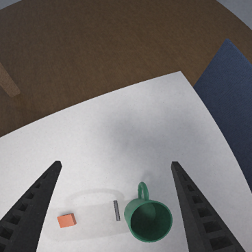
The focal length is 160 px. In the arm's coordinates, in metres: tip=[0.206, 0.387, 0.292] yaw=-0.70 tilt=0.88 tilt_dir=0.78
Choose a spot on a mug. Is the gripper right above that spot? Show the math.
Mug: pixel (147, 217)
Where the gripper would land if lowered vertically: (113, 183)
Gap right in the picture ≈ 0.080 m
Gap up in the picture ≈ -0.086 m
Picture right, in the arm's axes = (cos(yaw), sin(yaw)) = (cos(-0.70), sin(-0.70)) = (0.765, -0.644)
Picture up, in the arm's axes = (-sin(yaw), cos(yaw)) = (0.644, 0.765)
Move = gap right × picture right + gap up × picture up = 0.080 × (0.765, -0.644) + (-0.086) × (0.644, 0.765) = (0.006, -0.117) m
New position = tip + move = (0.206, 0.387) + (0.006, -0.117) = (0.212, 0.270) m
Length of the move = √(0.006² + (-0.117)²) = 0.117 m
Lined up (within 0.02 m)? 0.117 ≥ 0.02, so no
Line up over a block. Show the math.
Block: pixel (66, 220)
Where the gripper would land if lowered vertically: (113, 183)
Gap right in the picture ≈ -0.107 m
Gap up in the picture ≈ -0.095 m
Picture right, in the arm's axes = (cos(yaw), sin(yaw)) = (cos(-0.70), sin(-0.70)) = (0.765, -0.644)
Picture up, in the arm's axes = (-sin(yaw), cos(yaw)) = (0.644, 0.765)
Move = gap right × picture right + gap up × picture up = -0.107 × (0.765, -0.644) + (-0.095) × (0.644, 0.765) = (-0.143, -0.004) m
New position = tip + move = (0.206, 0.387) + (-0.143, -0.004) = (0.063, 0.383) m
Length of the move = √((-0.143)² + (-0.004)²) = 0.143 m
Lined up to begin with (within 0.02 m)? 0.143 ≥ 0.02, so no
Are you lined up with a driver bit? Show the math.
Driver bit: pixel (116, 210)
Where the gripper would land if lowered vertically: (113, 183)
Gap right in the picture ≈ 0.007 m
Gap up in the picture ≈ -0.066 m
Picture right, in the arm's axes = (cos(yaw), sin(yaw)) = (cos(-0.70), sin(-0.70)) = (0.765, -0.644)
Picture up, in the arm's axes = (-sin(yaw), cos(yaw)) = (0.644, 0.765)
Move = gap right × picture right + gap up × picture up = 0.007 × (0.765, -0.644) + (-0.066) × (0.644, 0.765) = (-0.037, -0.055) m
New position = tip + move = (0.206, 0.387) + (-0.037, -0.055) = (0.169, 0.332) m
Length of the move = √((-0.037)² + (-0.055)²) = 0.066 m
Lined up (within 0.02 m)? 0.066 ≥ 0.02, so no
